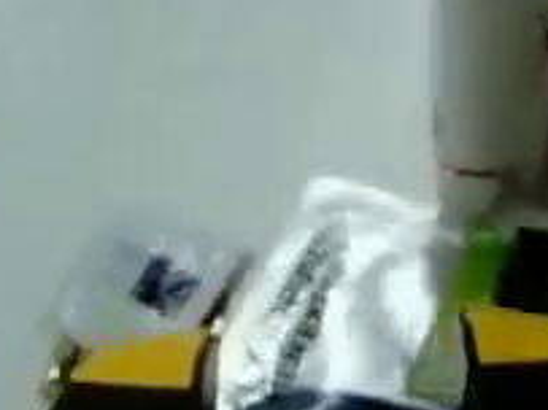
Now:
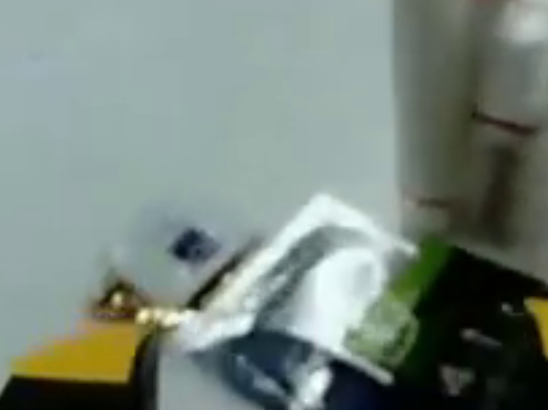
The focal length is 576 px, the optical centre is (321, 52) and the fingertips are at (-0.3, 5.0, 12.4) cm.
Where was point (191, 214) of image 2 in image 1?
[154, 235]
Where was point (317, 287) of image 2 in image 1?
[347, 314]
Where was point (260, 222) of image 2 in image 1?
[247, 234]
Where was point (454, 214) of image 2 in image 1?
[505, 183]
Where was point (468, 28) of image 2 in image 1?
out of view
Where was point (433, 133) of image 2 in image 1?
[488, 74]
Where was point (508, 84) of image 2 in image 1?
out of view
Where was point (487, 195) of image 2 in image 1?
out of view
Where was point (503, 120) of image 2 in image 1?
out of view
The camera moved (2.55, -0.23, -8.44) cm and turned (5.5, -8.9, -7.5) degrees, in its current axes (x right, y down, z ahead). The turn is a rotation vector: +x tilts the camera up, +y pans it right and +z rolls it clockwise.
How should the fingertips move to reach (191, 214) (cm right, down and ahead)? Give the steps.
Same point in image 1: (154, 235)
Lens distortion: significant, but it mostly cancels in the depth
Without the rotation = (154, 235) rotated by (-5.5, 8.9, 7.5) degrees = (218, 272)
Shift in y = 272 - 214 = 58 px
Pixels from centre = 272 - 52 = 220 px
Depth = (focal length · move down - pixels from centre · move ahead) / shift = (576 · (-0.23) - 220 · (-8.44)) / 58 = (-132.48 - (-1856.8)) / 58 = 1724.32 / 58 = 29.7 cm
Right of the camera ≈ -7.0 cm
Down from the camera ≈ 8.8 cm
From the fingertips = (right, down, depth) - fingertips = (-7.0, 8.8, 29.7) - (-0.3, 5.0, 12.4) = (-6.7, 3.8, 17.3) cm
Is that point where the fingertips would close? no
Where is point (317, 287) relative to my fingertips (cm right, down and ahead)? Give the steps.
Same point in image 1: (347, 314)
Lens distortion: significant, but it mostly cancels in the depth
Without the rotation = (347, 314) rotated by (-5.5, 8.9, 7.5) degrees = (401, 396)
Shift in y = 396 - 287 = 109 px
Pixels from centre = 396 - 52 = 344 px
Depth = (focal length · move down - pixels from centre · move ahead) / shift = (576 · (-0.23) - 344 · (-8.44)) / 109 = (-132.48 - (-2903.36)) / 109 = 2770.88 / 109 = 25.4 cm
Right of the camera ≈ -0.2 cm
Down from the camera ≈ 11.0 cm
From the fingertips = (right, down, depth) - fingertips = (-0.2, 11.0, 25.4) - (-0.3, 5.0, 12.4) = (0.1, 6.0, 13.0) cm
Is that point where the fingertips would close? no
